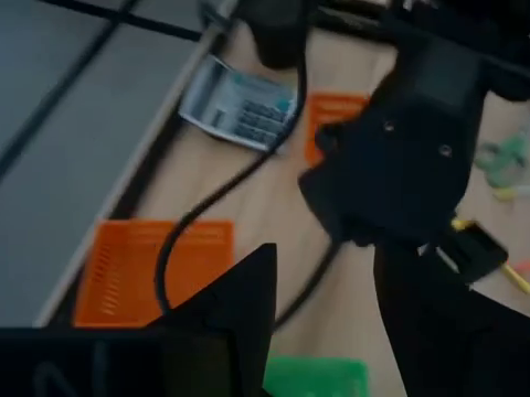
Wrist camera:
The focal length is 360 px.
State the gripper-frame displacement from the fingertips to the calculator at pixel x=243, y=102. 0.092 m left, then 0.015 m up, then 0.435 m forward
